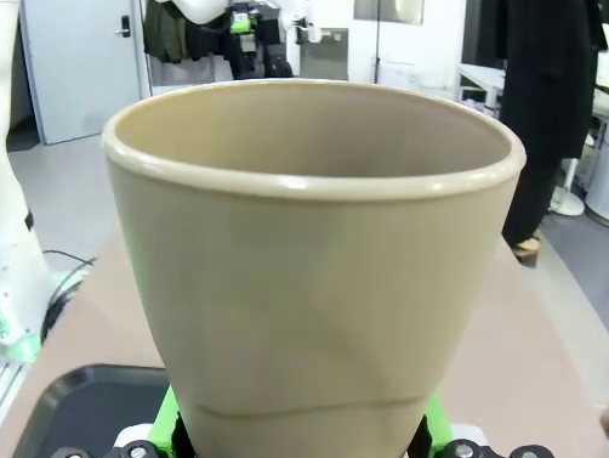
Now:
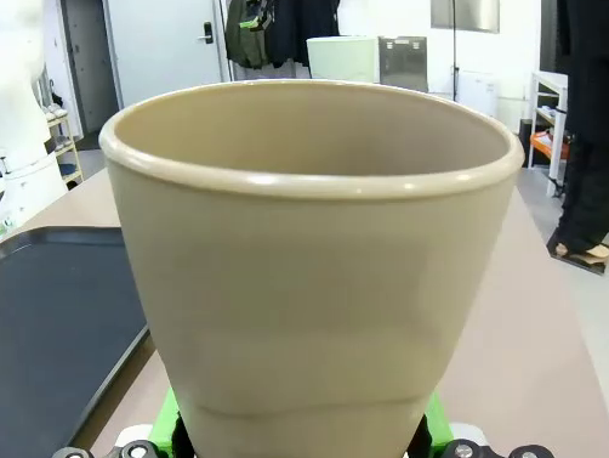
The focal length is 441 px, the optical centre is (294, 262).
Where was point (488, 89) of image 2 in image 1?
[409, 80]
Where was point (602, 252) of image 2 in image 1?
[532, 244]
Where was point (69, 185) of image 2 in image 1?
out of view
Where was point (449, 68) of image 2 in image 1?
[370, 59]
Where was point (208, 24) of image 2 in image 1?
[125, 18]
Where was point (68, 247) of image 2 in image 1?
[138, 392]
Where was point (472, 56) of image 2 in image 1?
[394, 47]
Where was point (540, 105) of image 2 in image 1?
[465, 98]
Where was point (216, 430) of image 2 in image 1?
on the gripper
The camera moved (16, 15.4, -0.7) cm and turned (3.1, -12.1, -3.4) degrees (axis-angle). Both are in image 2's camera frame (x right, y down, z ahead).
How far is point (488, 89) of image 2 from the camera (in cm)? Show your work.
In image 1: (409, 80)
Lens distortion: too large to triangulate
Depth by eye ≈ 316.8 cm
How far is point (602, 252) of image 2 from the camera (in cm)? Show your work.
In image 1: (532, 244)
Lens distortion: too large to triangulate
Depth by eye ≈ 174.4 cm
